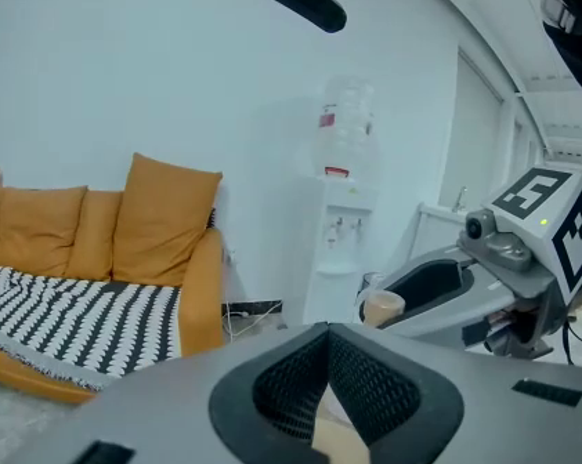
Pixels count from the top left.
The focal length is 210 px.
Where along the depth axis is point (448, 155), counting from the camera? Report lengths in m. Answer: Point (448, 155) sits 1.693 m from the camera.
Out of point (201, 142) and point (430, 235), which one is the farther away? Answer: Of point (201, 142) and point (430, 235), the camera is farther from point (430, 235).
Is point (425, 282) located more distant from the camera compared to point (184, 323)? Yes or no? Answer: no
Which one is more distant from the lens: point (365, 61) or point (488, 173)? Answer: In this photo, of point (365, 61) and point (488, 173), the more distant one is point (488, 173).
